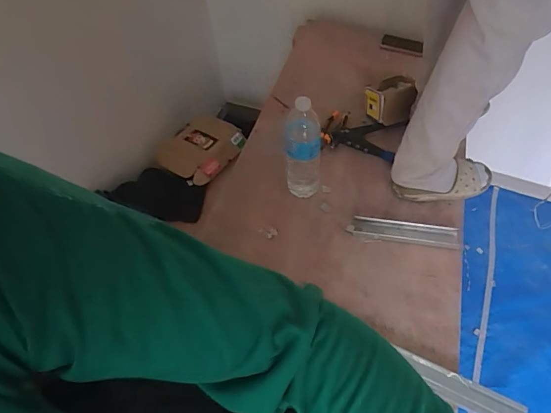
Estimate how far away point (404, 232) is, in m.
0.912
